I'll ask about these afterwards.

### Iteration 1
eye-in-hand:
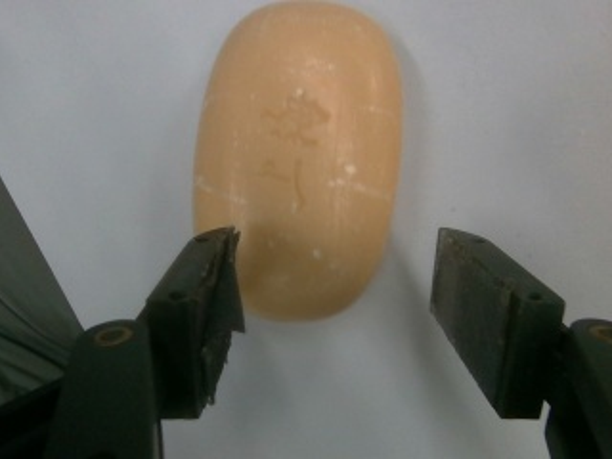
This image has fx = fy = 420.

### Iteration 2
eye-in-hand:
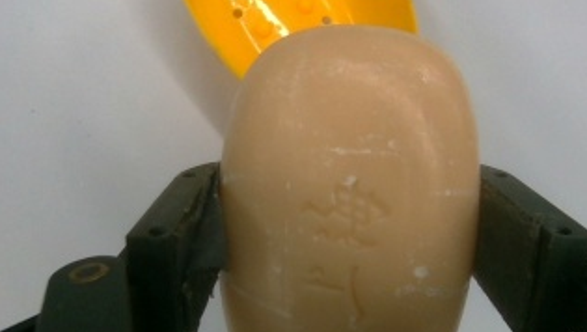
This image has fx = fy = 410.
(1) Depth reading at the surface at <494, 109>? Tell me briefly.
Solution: It's 0.204 m away.
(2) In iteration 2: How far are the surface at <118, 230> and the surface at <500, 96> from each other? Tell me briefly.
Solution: Somewhere around 0.198 m.
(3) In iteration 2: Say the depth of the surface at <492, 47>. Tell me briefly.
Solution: Its depth is about 0.206 m.
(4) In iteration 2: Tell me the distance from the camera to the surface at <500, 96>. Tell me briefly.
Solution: That's 0.204 m.
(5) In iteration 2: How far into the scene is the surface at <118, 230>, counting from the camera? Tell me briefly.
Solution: Estimated at 0.187 m.
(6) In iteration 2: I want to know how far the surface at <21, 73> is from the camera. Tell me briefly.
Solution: That's 0.188 m.
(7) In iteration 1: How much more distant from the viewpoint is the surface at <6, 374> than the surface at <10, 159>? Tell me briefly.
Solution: Depth difference is 0.067 m.
